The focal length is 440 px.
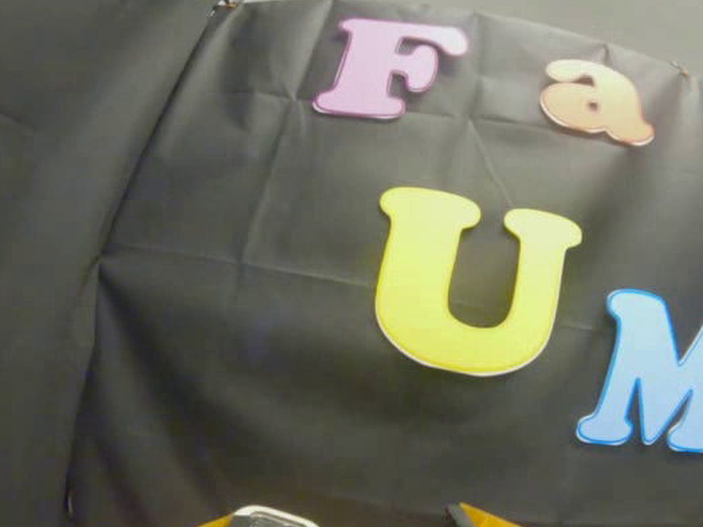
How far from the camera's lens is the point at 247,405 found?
2.291 feet

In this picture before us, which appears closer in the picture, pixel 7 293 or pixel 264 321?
pixel 7 293

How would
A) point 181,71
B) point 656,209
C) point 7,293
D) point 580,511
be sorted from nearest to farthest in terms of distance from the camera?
point 7,293 < point 580,511 < point 656,209 < point 181,71

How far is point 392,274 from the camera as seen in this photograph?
72.5 cm

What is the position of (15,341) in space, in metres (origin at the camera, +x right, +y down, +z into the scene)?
(-0.520, 0.113, 0.506)

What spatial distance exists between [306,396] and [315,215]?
36.6cm

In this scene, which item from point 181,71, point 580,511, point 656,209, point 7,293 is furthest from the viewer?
point 181,71

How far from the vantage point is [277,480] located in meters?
0.67

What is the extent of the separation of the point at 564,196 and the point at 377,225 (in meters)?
0.36

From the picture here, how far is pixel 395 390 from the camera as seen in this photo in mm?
680

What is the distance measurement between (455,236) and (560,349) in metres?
0.29

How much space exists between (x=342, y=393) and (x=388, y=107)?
639 millimetres

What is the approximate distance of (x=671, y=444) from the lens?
1.918 ft

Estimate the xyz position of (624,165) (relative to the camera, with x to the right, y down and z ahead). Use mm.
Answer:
(539, -244, 715)

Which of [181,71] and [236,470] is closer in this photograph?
[236,470]

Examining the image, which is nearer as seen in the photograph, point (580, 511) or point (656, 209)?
point (580, 511)

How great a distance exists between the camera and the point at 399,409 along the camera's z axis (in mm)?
673

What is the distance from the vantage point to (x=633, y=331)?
2.125ft

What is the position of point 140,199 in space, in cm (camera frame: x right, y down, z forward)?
(-42.1, -16.1, 78.7)

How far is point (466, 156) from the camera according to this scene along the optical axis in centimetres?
78.1

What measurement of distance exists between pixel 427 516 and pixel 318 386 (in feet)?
1.11

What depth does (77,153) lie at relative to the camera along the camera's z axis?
24.66 inches

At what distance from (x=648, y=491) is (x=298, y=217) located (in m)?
0.91
